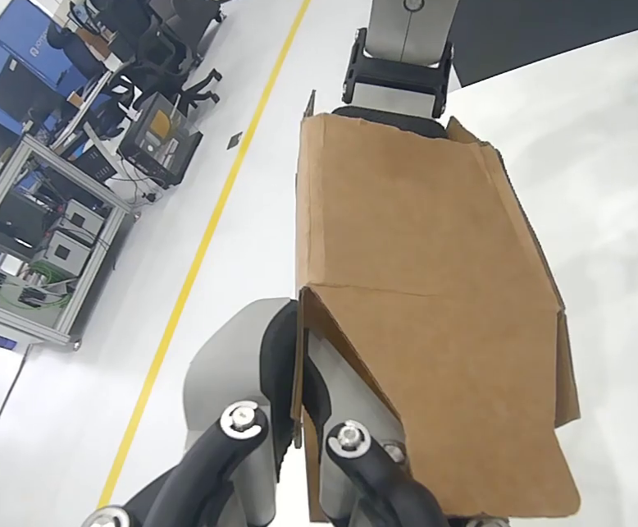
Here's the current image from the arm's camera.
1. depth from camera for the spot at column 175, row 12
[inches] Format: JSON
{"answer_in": 153.8}
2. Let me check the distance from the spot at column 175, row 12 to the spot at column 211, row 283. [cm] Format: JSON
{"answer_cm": 317.2}
